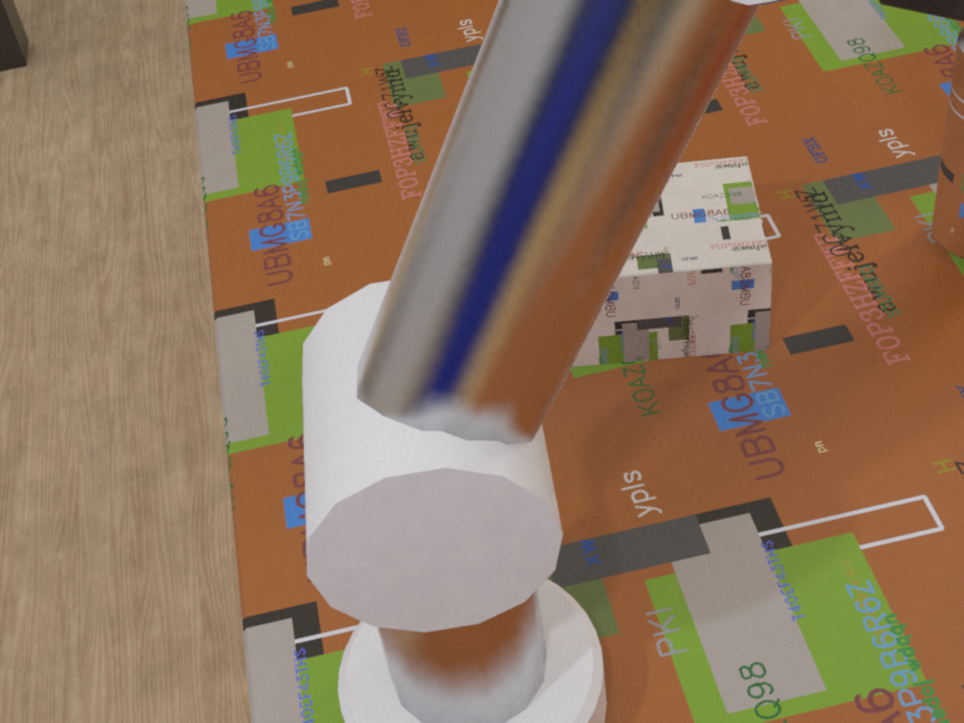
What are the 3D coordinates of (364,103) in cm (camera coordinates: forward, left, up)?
(99.6, 8.1, 17.9)

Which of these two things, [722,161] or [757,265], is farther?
[722,161]

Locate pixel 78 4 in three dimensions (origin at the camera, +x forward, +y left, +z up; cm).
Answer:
(305.5, 85.6, 75.8)

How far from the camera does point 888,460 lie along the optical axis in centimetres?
71.9

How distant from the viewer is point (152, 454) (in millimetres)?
2089

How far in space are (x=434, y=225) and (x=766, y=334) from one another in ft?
1.231

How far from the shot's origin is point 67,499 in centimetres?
204.4

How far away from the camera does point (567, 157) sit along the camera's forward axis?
400mm

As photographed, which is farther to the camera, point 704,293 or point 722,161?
point 722,161

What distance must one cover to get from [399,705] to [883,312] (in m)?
0.360

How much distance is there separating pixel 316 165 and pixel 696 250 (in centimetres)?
30.6

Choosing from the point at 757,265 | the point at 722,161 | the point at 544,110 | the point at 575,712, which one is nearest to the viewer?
the point at 544,110

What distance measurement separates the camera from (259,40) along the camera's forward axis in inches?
42.12

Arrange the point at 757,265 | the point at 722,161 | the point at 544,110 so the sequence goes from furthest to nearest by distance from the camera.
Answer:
the point at 722,161, the point at 757,265, the point at 544,110

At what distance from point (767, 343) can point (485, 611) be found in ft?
1.051

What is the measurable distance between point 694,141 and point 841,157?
93 millimetres

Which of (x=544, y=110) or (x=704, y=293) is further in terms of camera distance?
(x=704, y=293)

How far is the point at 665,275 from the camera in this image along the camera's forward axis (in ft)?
2.440

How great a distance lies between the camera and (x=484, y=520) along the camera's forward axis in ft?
1.575

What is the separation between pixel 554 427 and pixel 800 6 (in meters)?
0.431

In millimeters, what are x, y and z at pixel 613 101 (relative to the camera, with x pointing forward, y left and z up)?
(387, -35, 70)

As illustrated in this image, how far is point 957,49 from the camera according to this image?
2.437 ft

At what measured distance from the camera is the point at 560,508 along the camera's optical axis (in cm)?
72.0
